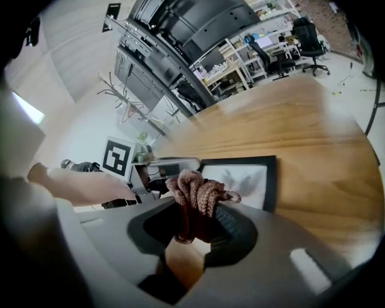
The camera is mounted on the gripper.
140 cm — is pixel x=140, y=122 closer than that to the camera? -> yep
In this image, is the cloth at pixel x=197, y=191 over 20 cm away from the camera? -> nope
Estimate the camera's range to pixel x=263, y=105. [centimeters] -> 19.9
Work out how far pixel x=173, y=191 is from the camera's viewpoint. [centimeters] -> 9.8
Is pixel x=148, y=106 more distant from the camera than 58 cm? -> yep
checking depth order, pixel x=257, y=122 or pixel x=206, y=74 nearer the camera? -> pixel x=257, y=122
